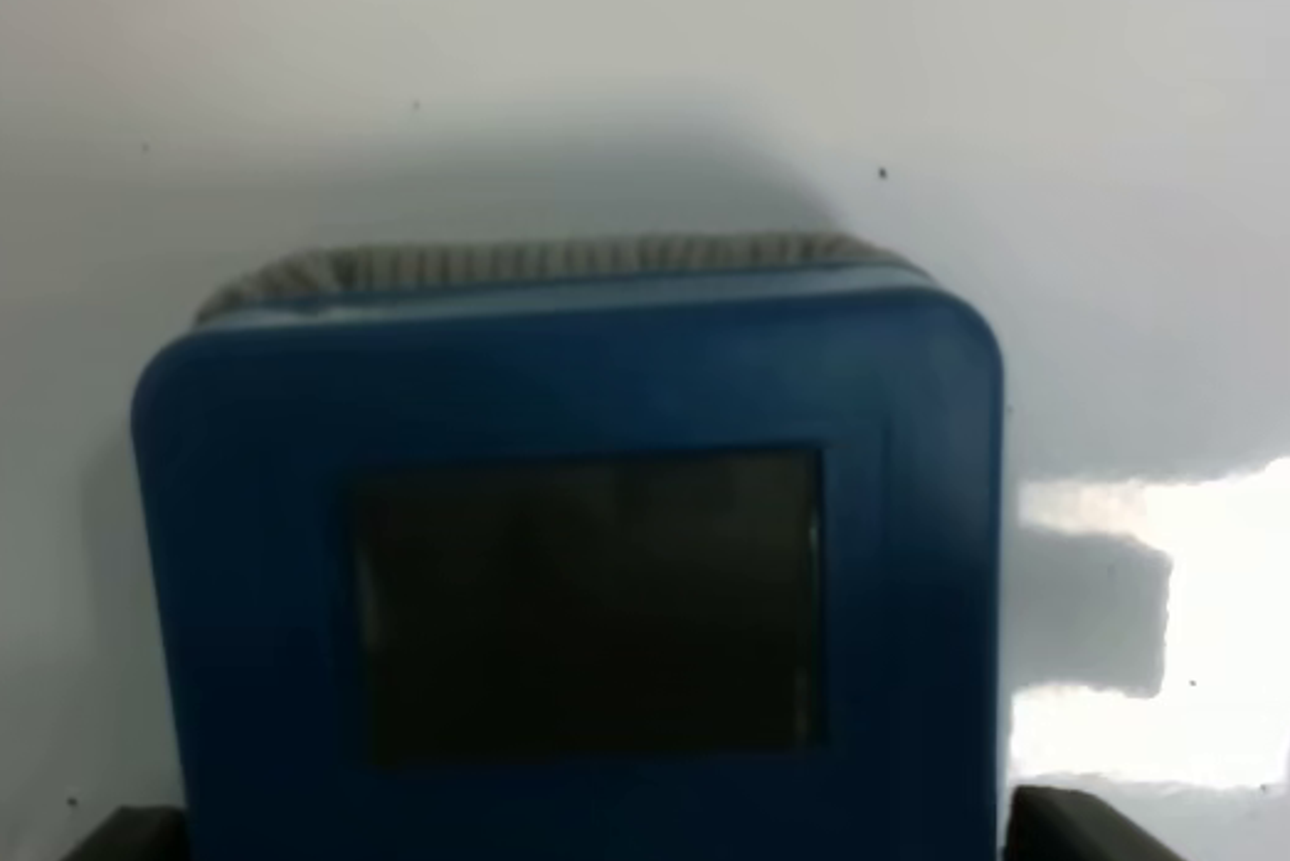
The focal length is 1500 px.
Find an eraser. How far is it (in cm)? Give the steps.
Position in the image: (595, 593)
Edge pixels: (173, 709), (995, 709)
Size in the image = 995 − 173 = 822 px
Real size ≈ 5.1 cm
Distance = focal length × real size / size in the image = 1500 × 5.1 / 822 = 9.3 cm
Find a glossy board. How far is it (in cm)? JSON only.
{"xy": [16, 223], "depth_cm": 11.3}
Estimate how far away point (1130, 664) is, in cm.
12.3
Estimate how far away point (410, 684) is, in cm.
9.2
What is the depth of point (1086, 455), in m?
0.119
